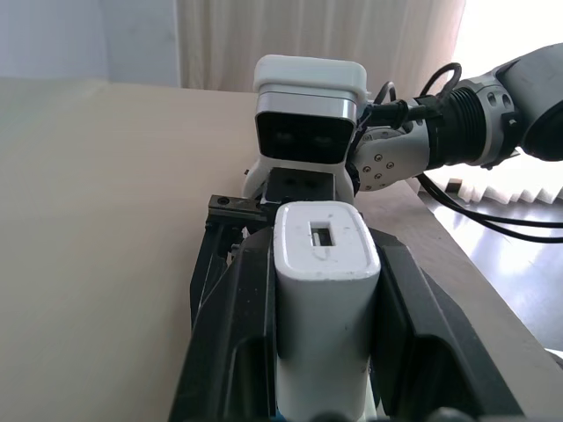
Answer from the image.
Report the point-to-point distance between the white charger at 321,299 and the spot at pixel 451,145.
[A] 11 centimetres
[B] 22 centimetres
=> [B]
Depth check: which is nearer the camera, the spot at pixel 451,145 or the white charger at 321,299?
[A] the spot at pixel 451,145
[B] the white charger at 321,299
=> [B]
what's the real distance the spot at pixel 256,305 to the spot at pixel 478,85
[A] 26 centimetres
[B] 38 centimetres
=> [A]
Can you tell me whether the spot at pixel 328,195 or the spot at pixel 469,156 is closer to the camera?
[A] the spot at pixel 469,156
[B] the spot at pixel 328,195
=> [B]
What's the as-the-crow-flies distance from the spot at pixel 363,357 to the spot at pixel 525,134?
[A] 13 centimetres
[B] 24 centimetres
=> [B]
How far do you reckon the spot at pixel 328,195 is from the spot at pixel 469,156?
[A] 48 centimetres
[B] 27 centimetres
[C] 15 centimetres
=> [C]
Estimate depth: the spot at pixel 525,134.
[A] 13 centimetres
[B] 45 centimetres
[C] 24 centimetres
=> [C]
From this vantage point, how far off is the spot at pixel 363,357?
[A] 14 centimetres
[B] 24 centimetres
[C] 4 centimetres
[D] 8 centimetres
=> [D]
